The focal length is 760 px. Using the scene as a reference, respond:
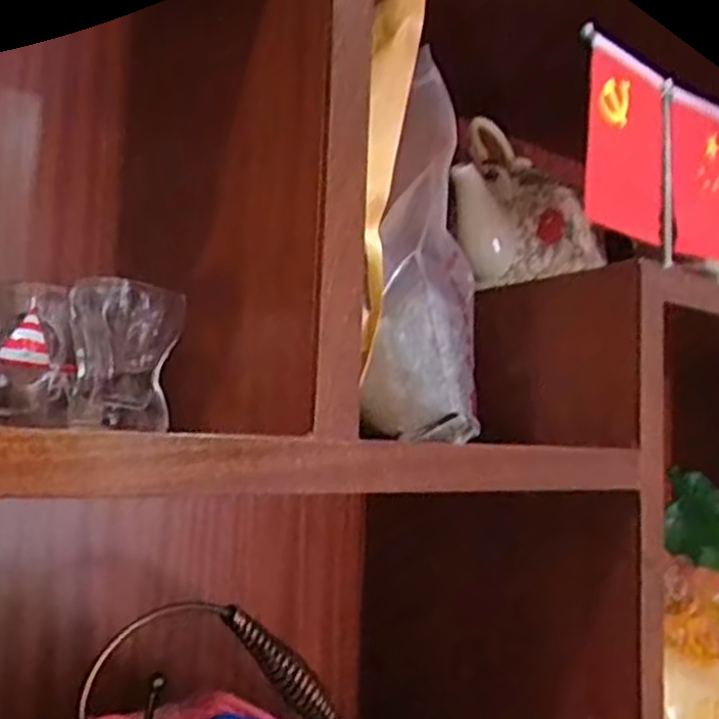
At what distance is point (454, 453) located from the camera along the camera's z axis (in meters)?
0.32

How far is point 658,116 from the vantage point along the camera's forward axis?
515 mm

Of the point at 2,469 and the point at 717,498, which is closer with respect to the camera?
the point at 2,469

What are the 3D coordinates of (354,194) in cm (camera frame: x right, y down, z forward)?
(-0.2, -6.3, 29.3)

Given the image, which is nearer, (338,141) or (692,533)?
(338,141)

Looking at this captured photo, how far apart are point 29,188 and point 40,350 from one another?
6.61 inches

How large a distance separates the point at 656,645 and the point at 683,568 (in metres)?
0.14

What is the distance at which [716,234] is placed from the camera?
575mm

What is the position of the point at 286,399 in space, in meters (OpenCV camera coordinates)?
(-0.028, 0.015, 0.288)

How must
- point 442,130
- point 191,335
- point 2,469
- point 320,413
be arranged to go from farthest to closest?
point 442,130 → point 191,335 → point 320,413 → point 2,469

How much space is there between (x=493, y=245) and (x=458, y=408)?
0.15m

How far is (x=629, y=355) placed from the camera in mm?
404

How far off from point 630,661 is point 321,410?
0.775ft

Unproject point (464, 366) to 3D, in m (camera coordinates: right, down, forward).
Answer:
(0.062, 0.004, 0.455)

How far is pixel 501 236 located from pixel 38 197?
0.30 meters

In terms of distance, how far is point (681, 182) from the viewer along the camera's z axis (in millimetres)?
552

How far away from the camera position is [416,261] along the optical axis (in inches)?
18.21

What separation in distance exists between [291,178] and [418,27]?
152 millimetres

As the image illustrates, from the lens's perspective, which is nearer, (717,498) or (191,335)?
(191,335)

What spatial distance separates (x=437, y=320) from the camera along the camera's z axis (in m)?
0.46

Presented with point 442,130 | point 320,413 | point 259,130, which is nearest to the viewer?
point 320,413

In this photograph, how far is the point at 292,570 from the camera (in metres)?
0.53

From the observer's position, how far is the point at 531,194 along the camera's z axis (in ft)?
1.78
